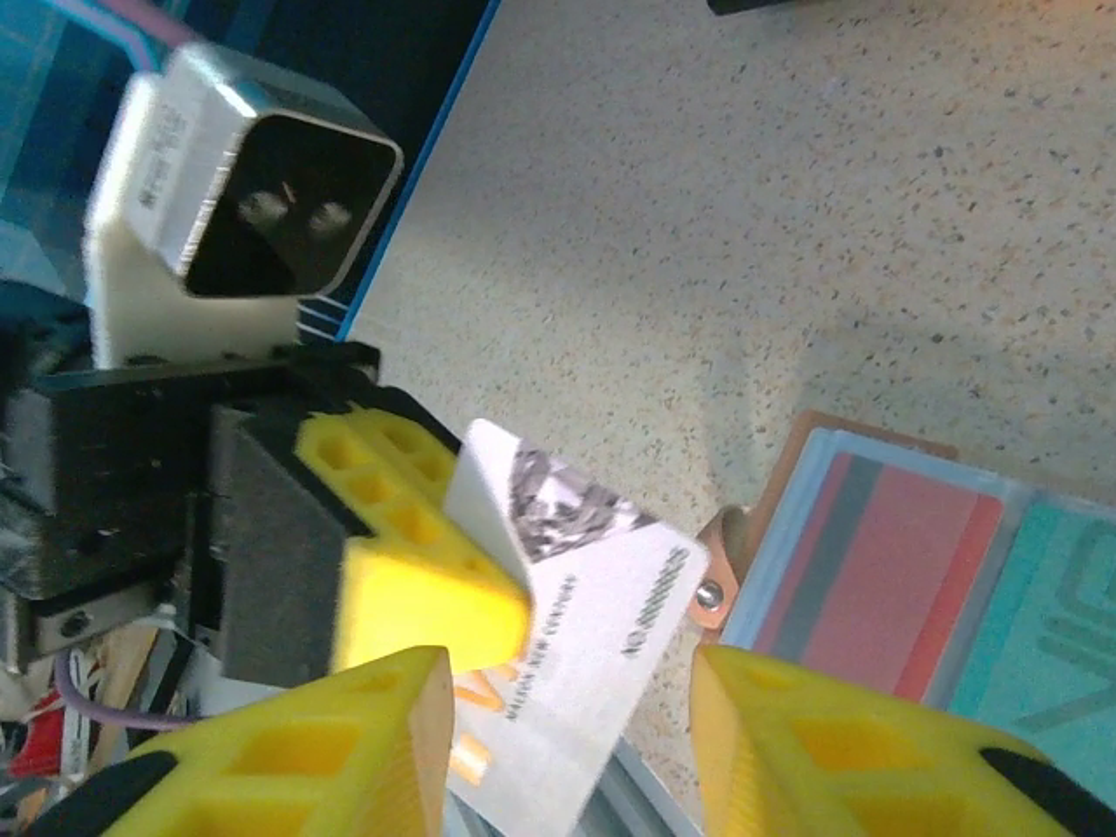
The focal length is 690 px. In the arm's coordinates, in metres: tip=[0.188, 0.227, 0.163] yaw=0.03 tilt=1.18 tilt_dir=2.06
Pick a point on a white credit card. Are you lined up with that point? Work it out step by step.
White credit card: pixel (611, 576)
Spot straight below the gripper: (989, 739)
Offset right in the picture ≈ -0.003 m
Offset up in the picture ≈ 0.017 m
Picture right, in the arm's axes = (cos(yaw), sin(yaw)) = (cos(0.03), sin(0.03)) = (1.000, 0.030)
Picture up, in the arm's axes = (-sin(yaw), cos(yaw)) = (-0.030, 1.000)
Move = offset right × picture right + offset up × picture up = -0.003 × (1.000, 0.030) + 0.017 × (-0.030, 1.000) = (-0.004, 0.017) m
Target = tip + move = (0.188, 0.227) + (-0.004, 0.017) = (0.184, 0.244) m
Length of the move = √((-0.004)² + 0.017²) = 0.017 m
Lined up (within 0.02 m)? 0.017 < 0.02, so yes
